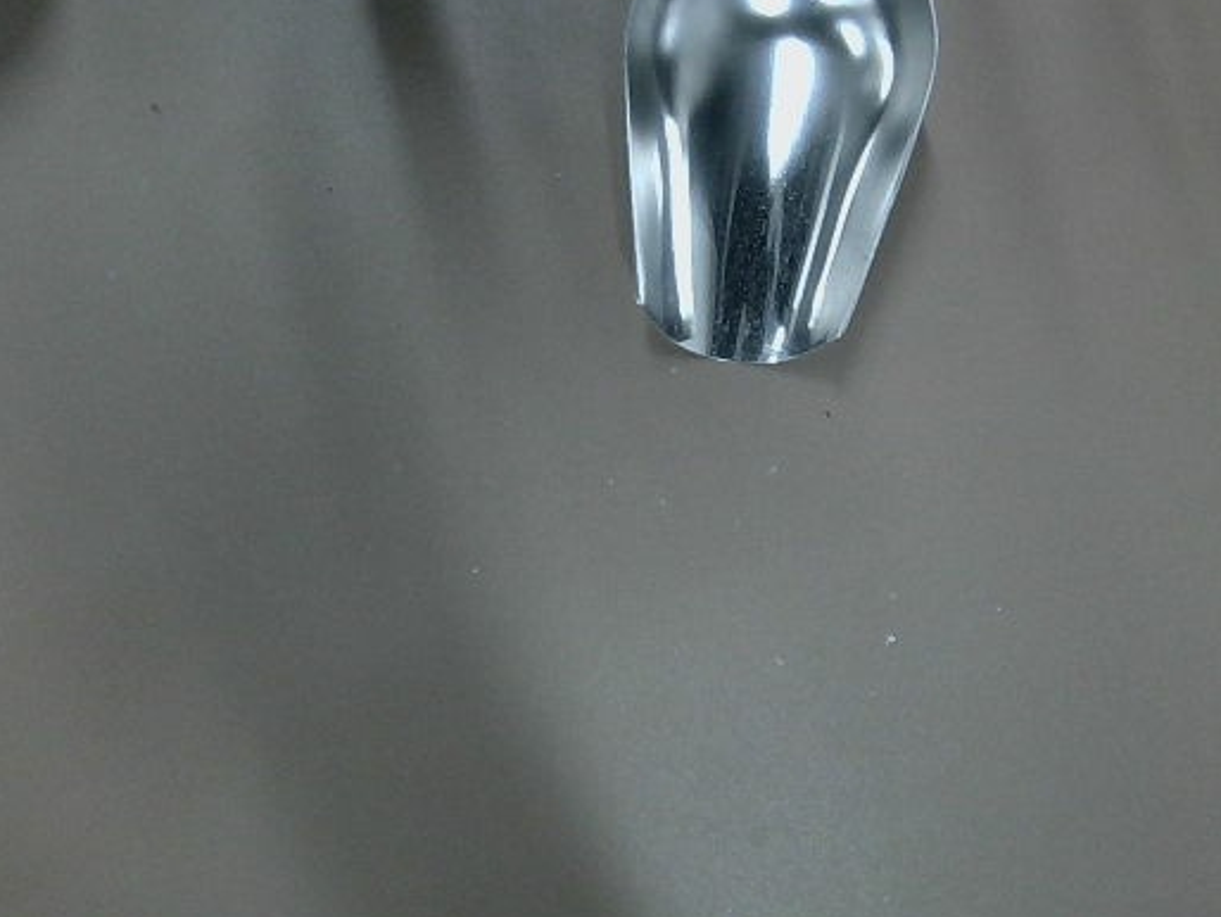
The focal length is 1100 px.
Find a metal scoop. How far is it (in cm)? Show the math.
Position in the image: (782, 131)
Edge pixels: (625, 87), (932, 87)
Size in the image = 932 − 625 = 307 px
True size ≈ 9.9 cm
Depth = focal length × true size ÷ size in the image = 1100 × 9.9 ÷ 307 = 35.5 cm
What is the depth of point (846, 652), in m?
0.373
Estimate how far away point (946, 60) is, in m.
0.382
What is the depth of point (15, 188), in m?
0.370
